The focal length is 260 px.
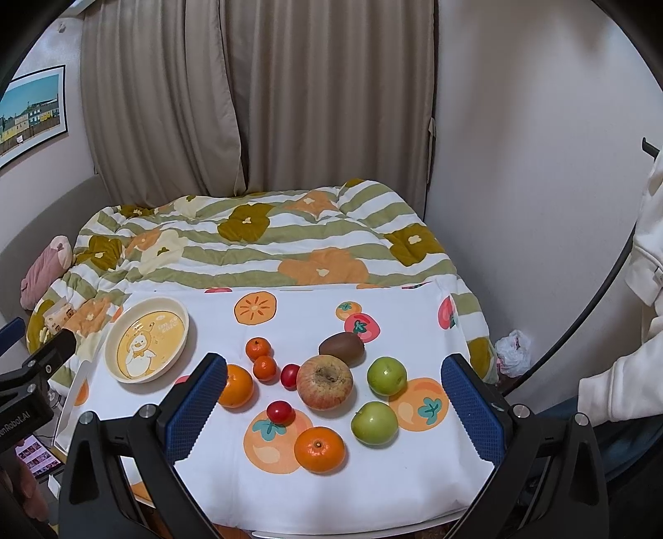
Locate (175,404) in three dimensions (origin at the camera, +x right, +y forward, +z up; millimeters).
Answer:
(-54, 69, -42)

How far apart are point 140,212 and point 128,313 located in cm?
126.3

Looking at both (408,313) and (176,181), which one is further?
(176,181)

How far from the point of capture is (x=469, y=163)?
2.971 feet

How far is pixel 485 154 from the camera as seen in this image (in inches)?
30.81

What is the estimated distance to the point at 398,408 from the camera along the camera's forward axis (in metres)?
0.31

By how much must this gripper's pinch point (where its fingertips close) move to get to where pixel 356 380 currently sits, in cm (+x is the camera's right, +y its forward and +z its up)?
(3.4, 21.8, -10.3)

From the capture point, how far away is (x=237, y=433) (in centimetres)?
27.9

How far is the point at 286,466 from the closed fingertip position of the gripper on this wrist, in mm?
230

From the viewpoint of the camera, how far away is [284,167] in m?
1.29

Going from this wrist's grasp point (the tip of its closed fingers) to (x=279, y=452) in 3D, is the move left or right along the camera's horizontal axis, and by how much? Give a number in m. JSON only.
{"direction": "left", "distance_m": 0.068}

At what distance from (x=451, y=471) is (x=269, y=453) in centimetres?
23.3

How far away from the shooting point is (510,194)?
694 millimetres

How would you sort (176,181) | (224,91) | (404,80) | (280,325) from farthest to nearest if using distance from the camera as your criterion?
1. (176,181)
2. (404,80)
3. (224,91)
4. (280,325)

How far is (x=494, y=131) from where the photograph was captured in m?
0.69

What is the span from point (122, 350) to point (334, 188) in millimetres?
1242

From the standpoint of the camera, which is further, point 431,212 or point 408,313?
point 431,212

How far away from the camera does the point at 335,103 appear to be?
3.565 feet

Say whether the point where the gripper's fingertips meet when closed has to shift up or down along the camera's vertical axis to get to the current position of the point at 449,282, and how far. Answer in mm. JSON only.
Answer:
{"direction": "up", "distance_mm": 39}

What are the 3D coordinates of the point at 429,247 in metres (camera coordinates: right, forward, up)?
(0.343, 0.849, 0.128)

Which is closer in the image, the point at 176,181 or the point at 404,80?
the point at 404,80

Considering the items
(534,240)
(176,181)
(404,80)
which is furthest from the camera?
(176,181)

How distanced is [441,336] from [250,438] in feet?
1.10

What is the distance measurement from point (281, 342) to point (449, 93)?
132.6 cm

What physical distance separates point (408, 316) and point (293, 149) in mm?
1171

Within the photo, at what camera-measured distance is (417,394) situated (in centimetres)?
32.4

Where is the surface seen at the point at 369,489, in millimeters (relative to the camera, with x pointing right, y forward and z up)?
(44, 226, -244)
